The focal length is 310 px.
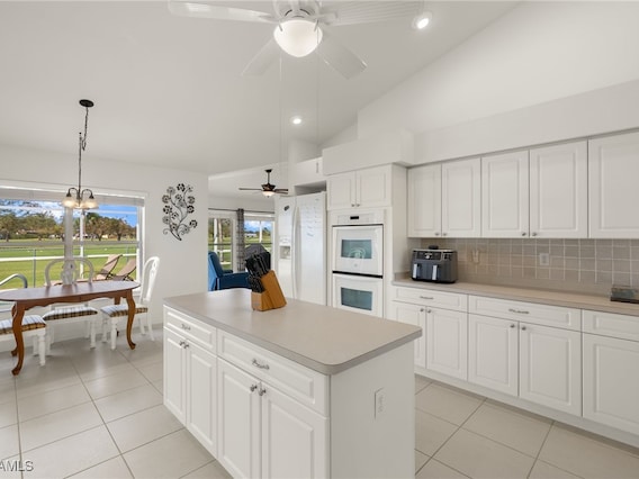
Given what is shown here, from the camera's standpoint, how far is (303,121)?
4.22m

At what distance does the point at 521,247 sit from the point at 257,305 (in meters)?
2.45

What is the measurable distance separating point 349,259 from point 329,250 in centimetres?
36

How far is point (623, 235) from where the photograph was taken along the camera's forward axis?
7.09 ft

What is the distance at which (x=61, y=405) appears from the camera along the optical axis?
8.17ft

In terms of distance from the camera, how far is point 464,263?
3189 mm

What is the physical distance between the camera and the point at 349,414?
121cm

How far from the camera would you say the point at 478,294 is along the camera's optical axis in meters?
2.57

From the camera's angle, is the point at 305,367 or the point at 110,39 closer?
the point at 305,367

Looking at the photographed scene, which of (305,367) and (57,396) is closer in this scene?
(305,367)

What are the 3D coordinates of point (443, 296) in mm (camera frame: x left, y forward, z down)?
(-1117, 2785, 512)

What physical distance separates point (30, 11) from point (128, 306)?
2961 mm

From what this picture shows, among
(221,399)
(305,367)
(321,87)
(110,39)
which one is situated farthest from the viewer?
(321,87)

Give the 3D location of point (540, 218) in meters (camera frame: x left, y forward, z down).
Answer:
(-1.78, 2.50, -0.17)

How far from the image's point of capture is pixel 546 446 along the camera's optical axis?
2035 millimetres

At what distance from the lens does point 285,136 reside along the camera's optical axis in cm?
454

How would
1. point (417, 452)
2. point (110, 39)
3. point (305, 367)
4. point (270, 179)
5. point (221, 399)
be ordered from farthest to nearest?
1. point (270, 179)
2. point (110, 39)
3. point (417, 452)
4. point (221, 399)
5. point (305, 367)

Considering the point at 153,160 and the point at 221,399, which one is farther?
the point at 153,160

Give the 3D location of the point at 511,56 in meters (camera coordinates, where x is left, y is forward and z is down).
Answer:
(-1.77, 2.86, -1.69)

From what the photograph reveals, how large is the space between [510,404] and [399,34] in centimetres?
340

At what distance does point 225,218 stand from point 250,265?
7.82 meters

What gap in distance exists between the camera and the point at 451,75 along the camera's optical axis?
3266mm

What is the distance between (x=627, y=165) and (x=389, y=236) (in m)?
1.77
